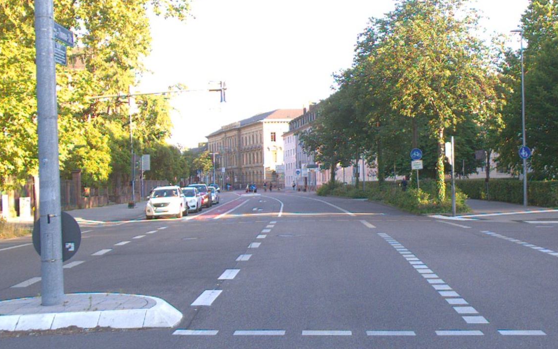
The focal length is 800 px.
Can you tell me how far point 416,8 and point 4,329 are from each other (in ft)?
99.0

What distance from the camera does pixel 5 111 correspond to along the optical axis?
2972 centimetres

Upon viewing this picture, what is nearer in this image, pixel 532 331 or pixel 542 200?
pixel 532 331

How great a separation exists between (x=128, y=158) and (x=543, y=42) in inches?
1748

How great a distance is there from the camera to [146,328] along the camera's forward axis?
8716mm

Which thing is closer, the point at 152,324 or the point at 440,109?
the point at 152,324

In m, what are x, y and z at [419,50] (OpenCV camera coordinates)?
(6.65, -5.57, 37.20)

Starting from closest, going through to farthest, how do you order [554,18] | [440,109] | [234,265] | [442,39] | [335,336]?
[335,336], [234,265], [442,39], [440,109], [554,18]

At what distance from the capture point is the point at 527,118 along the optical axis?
45992 mm

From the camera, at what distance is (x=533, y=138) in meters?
42.3

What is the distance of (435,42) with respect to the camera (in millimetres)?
34543

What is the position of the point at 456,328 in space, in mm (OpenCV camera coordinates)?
(1884, 1550, 8317)

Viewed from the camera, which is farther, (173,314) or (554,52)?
(554,52)

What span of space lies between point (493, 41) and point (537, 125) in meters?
7.83

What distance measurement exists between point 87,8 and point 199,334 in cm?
2639

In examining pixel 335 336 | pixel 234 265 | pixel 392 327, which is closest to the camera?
pixel 335 336

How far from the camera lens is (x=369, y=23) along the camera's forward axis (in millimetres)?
44316

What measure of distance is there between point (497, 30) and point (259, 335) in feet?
95.3

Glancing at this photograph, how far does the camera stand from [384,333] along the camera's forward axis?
810cm

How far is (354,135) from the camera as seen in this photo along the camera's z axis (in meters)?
62.5

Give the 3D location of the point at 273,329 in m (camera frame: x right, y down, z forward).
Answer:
(-0.06, 1.56, 8.47)

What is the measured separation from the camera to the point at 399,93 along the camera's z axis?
1468 inches

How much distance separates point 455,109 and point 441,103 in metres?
3.63
